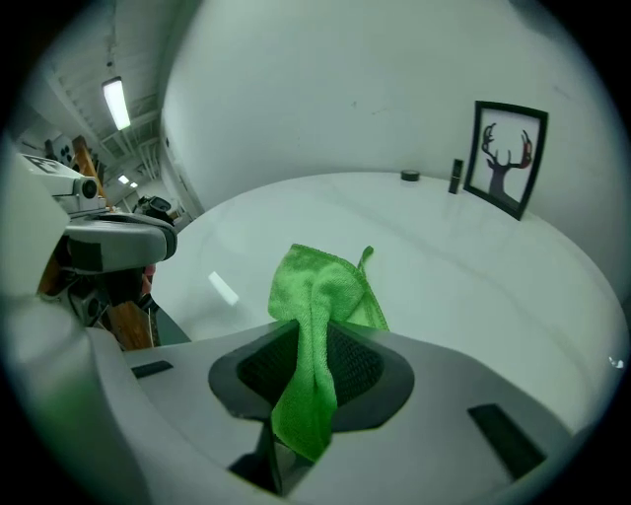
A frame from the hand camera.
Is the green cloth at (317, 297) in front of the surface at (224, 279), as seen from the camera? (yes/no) yes
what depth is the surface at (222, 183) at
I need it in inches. 44.3 in or so.
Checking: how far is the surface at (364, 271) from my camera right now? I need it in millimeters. Estimated at 153 mm.
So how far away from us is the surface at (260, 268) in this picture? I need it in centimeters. Around 19.5 cm.
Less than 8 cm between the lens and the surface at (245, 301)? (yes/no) no
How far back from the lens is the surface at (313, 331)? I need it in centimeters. That's 10.5 cm.
